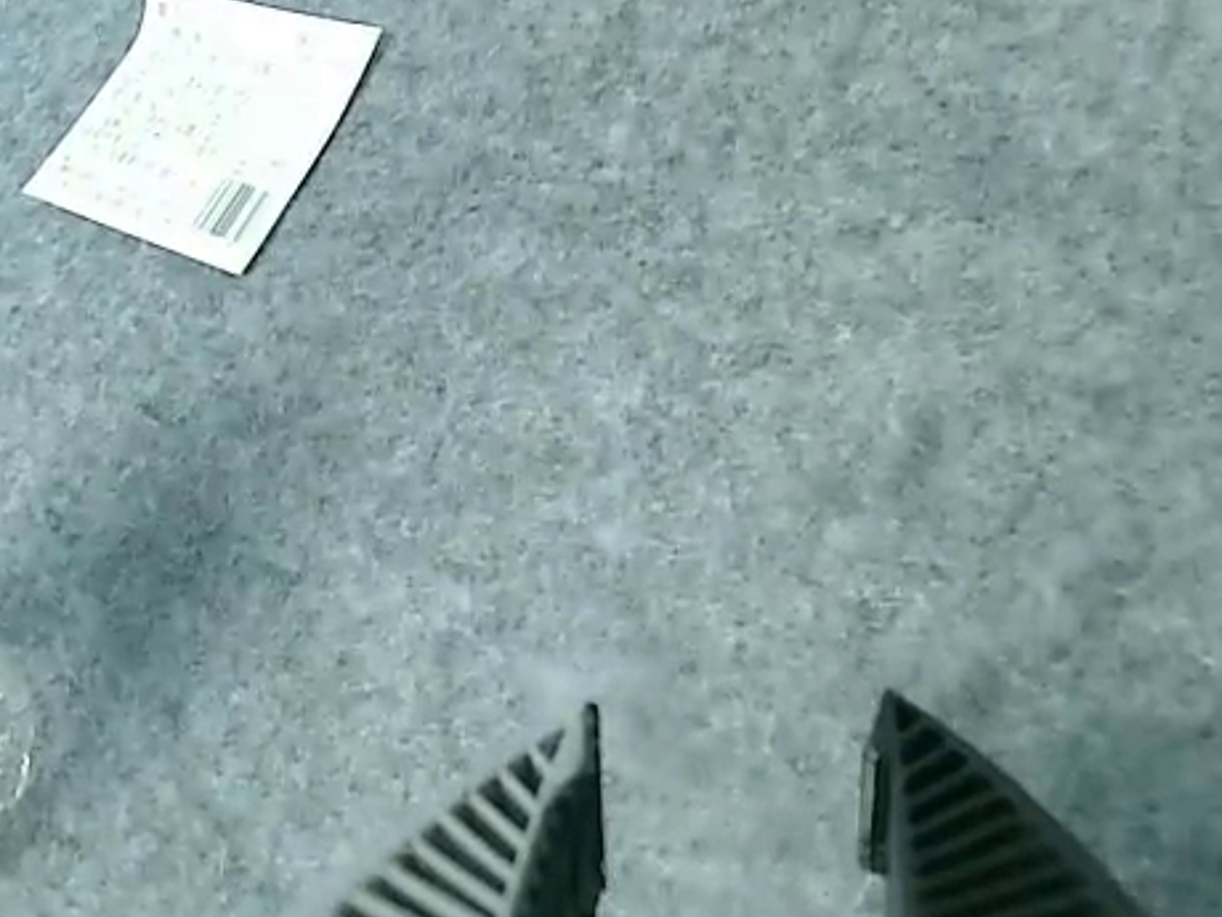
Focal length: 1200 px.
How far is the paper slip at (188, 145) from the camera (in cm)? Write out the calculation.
True size: about 6.3 cm
Endpoints: (133, 235), (272, 9)
Size in the image = sqrt((272 - 133)^2 + (235 - 9)^2) = 265 px
Distance = focal length * true size / size in the image = 1200 * 6.3 / 265 = 28.5 cm
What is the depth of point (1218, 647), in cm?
16.2
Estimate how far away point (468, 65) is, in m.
0.25
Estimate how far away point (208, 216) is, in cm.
27.1
